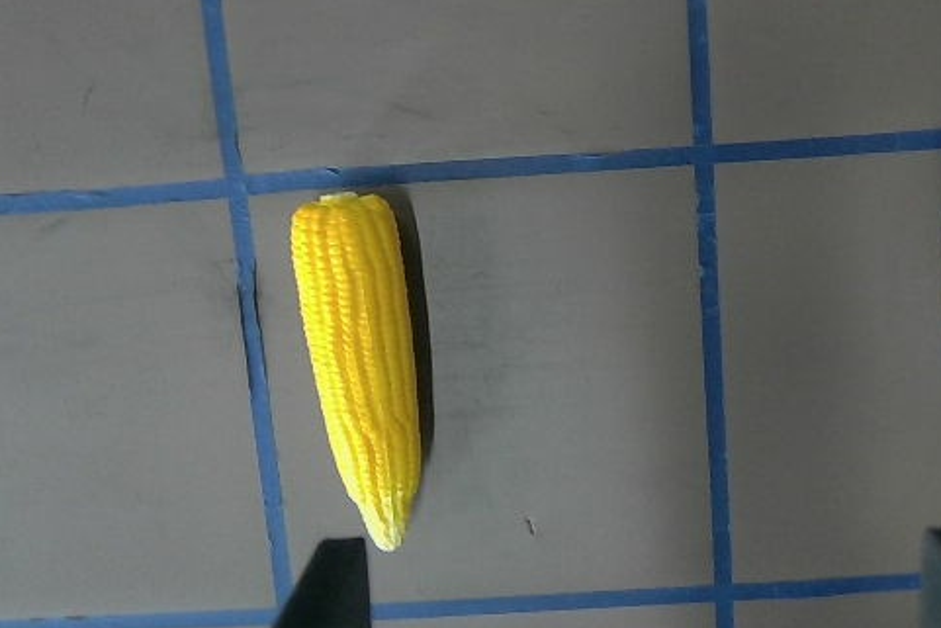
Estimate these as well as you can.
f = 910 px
(1) Calculate the end-effector-frame translation, excluding approach, that aligns the gripper with the corn located at (x=347, y=245). (Unit: inches) Digits only. Count right and down as positive.
Solution: [-4.5, -0.9]
(2) How far in front of the end effector tip, along its axis, is the corn located at (x=347, y=245)? (Unit: inches) Digits only.
Solution: 10.5
